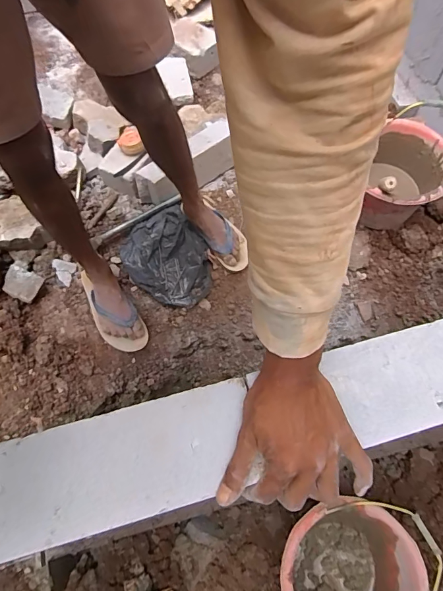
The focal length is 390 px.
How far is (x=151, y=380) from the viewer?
3.435 ft

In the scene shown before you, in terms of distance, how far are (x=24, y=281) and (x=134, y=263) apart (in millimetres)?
284

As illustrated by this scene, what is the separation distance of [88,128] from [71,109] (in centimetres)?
11.6

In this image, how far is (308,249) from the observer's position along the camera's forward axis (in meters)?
0.277

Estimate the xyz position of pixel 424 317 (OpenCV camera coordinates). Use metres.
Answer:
(0.618, 0.067, 1.180)

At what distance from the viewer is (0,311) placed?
1003mm

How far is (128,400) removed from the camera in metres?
1.015

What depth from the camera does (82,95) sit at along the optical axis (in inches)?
52.14

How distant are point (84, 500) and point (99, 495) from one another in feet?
0.047

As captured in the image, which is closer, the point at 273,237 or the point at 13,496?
the point at 273,237

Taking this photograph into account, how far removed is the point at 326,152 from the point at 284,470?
25.1cm

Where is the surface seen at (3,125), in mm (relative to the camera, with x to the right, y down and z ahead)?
(-309, -241, 551)

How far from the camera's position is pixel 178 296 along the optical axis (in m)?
1.079

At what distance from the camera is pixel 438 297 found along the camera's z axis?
1206 mm

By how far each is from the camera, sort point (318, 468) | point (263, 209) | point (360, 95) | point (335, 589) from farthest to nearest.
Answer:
point (335, 589) → point (318, 468) → point (263, 209) → point (360, 95)

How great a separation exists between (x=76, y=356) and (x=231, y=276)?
463 mm

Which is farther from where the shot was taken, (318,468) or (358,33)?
(318,468)

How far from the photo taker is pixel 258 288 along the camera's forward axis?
317 millimetres

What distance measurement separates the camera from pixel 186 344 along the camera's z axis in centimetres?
107.1

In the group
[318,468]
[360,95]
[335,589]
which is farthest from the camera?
[335,589]

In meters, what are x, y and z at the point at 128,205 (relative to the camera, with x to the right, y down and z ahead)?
(-0.281, -0.271, 1.170)

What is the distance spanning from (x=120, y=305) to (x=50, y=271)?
25.1 cm

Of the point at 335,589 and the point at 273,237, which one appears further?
the point at 335,589
